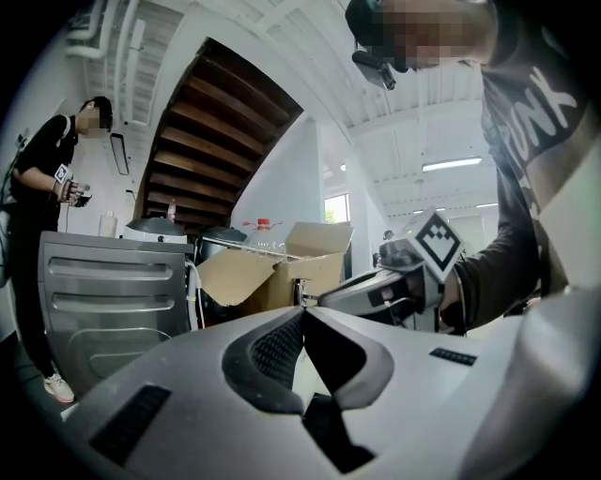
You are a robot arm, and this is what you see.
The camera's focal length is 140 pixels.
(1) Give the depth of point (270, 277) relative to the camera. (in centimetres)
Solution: 56.3 cm
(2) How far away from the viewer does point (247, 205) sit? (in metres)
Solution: 2.012 m
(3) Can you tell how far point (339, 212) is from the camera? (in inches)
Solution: 148.7 in
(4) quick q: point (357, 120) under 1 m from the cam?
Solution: No
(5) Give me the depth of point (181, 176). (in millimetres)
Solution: 1407 mm
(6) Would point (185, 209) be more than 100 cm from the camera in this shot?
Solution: Yes
